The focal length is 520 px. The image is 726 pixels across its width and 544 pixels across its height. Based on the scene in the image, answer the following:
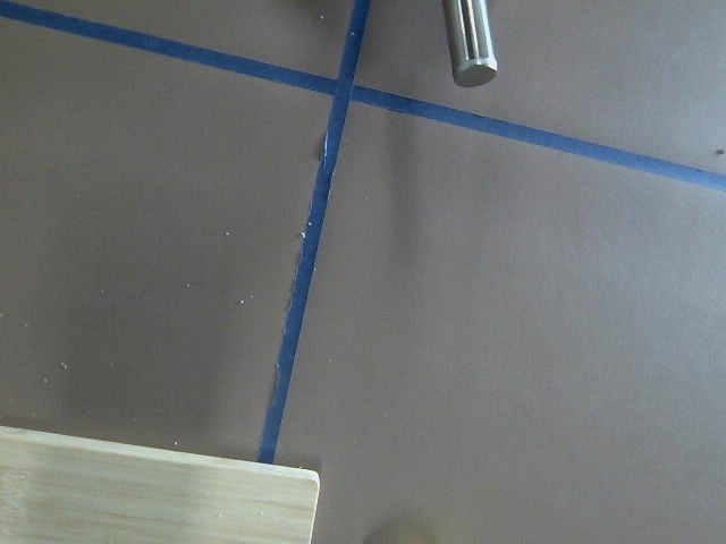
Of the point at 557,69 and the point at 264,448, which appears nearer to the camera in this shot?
the point at 264,448

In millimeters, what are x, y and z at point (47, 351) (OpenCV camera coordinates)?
(-191, 49, 315)

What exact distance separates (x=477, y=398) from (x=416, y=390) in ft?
0.13

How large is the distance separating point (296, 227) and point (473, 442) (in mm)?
181

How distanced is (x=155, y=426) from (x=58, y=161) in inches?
6.75

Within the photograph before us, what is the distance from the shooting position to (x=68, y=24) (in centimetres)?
31.6

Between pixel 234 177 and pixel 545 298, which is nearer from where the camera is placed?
pixel 234 177

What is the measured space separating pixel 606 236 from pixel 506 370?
0.11 meters

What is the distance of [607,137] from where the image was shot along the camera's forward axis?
353 mm

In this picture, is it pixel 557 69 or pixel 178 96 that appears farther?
pixel 557 69

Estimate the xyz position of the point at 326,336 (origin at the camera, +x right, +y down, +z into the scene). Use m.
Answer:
(-0.024, 0.042, 0.333)

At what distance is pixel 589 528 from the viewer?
0.35m

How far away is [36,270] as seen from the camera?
0.31m

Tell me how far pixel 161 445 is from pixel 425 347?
6.90 inches

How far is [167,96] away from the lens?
1.058 ft

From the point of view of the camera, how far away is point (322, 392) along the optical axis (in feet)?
1.09

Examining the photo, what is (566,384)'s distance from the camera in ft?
1.15

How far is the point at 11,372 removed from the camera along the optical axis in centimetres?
31.3

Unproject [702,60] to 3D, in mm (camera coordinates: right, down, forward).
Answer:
(234, -145, 361)

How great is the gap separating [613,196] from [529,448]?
0.18 meters

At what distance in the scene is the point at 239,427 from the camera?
327 mm
